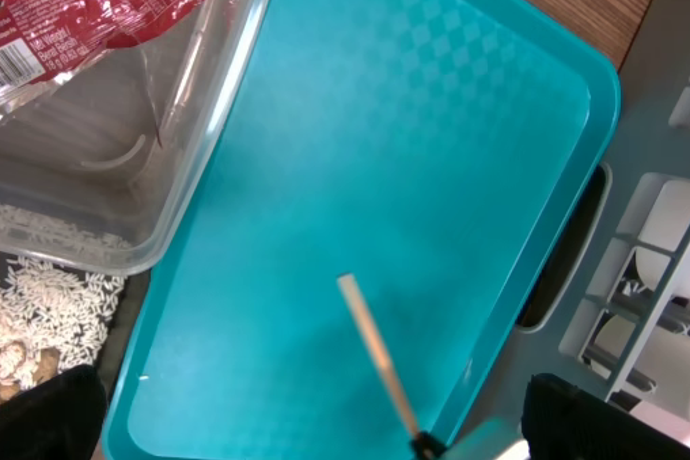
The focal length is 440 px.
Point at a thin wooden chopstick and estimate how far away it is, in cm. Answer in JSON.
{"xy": [348, 285], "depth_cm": 33.5}
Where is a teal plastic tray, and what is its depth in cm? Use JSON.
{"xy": [417, 130], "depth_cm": 31.5}
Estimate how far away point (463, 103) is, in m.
0.319
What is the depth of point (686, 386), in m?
0.336
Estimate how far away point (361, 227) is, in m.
0.325
